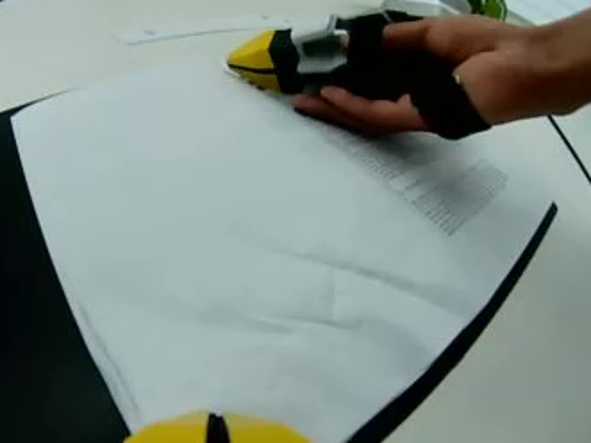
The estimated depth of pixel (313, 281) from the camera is 166 millimeters.
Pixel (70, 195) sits 174 millimeters from the camera.
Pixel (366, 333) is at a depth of 152 millimeters.
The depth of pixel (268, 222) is 188 millimeters.
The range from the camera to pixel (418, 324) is 161 millimeters.
